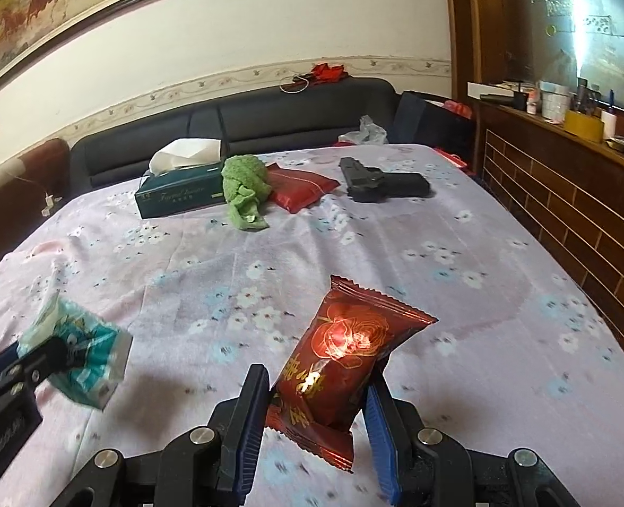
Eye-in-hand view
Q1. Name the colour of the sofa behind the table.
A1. Black

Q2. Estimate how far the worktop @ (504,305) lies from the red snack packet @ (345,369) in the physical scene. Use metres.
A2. 0.21

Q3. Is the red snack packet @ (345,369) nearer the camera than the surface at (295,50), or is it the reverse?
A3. red snack packet @ (345,369)

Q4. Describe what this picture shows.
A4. A black gripper holds a shiny wrapped packet above a table with a floral cloth, where a tissue box, a crumpled cloth, another packet and a dark device sit near the far end, while a second gripper at the left holds a teal and white packet.

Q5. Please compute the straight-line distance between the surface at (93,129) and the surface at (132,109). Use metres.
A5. 0.31

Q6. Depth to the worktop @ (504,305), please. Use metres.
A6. 0.24

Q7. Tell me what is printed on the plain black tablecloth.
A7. The tablecloth isn't plain black; it is pale with a pattern of small white and blue flowers.

